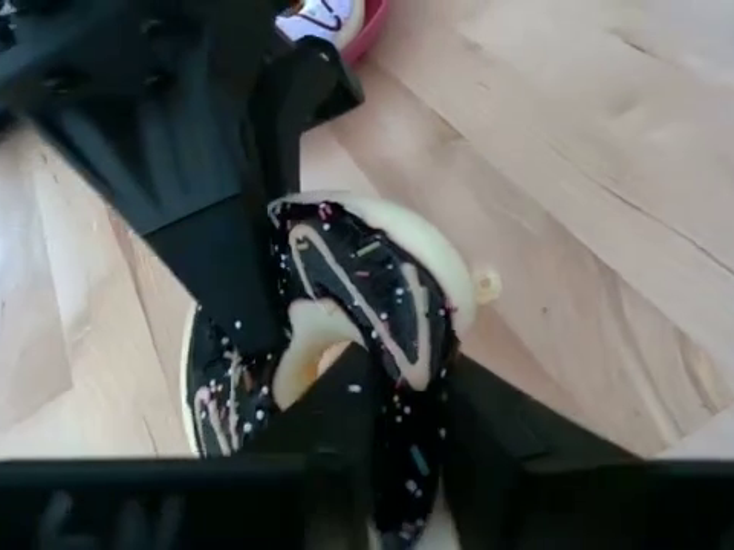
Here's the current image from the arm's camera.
Q: For this photo, is the point at 529,443 or the dark icing located at 407,457 closer to the camera?
A: That would be the point at 529,443.
Q: Depth estimate for the point at 149,527, please.
A: About 0.034 m from the camera.
Q: closer one? the point at 468,417 / the point at 424,197
A: Looks like the point at 468,417.
Q: Tell me the distance between the point at 149,527 and the dark icing located at 407,457.
A: 0.059 m
Q: Give me the depth of the point at 100,164.
A: The depth is 0.101 m.
Q: Which is nearer to us in this shot, the point at 577,335 or the point at 0,457?
A: The point at 577,335 is nearer the lens.
Q: Q: distance between the point at 0,457 and the point at 468,417?
A: 0.256 m or so.
